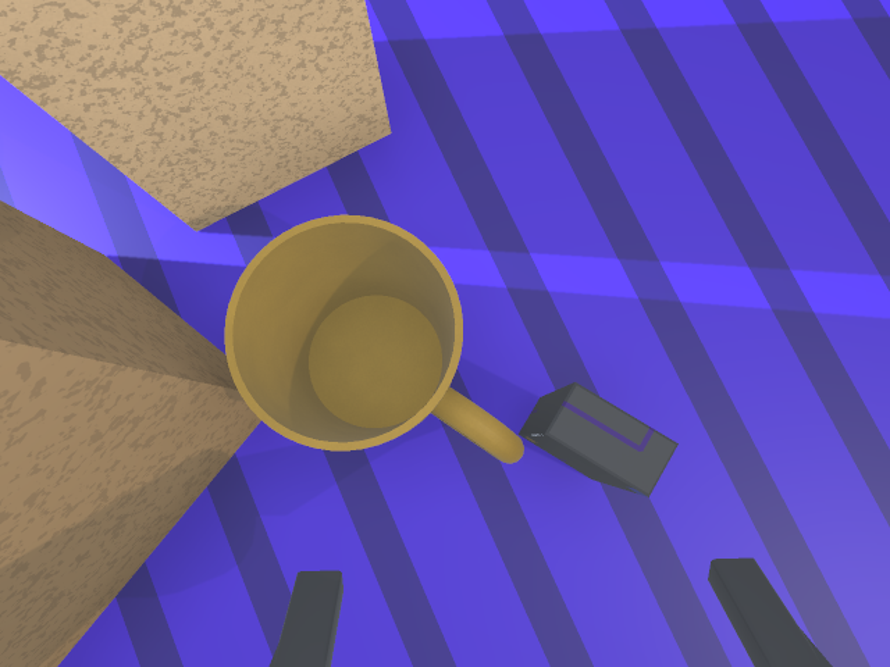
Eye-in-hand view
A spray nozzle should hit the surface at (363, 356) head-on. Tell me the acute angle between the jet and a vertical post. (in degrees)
0°.
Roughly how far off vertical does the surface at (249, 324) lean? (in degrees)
2°.
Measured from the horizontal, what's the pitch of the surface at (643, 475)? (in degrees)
0°.
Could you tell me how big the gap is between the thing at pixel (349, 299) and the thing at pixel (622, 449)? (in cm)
0.4 cm.
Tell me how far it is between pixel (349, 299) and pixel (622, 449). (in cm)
13.6 cm.
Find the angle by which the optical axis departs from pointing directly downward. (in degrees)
9°.
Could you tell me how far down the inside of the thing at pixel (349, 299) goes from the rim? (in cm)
8.2 cm.
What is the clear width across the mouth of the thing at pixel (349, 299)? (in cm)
6.7 cm.
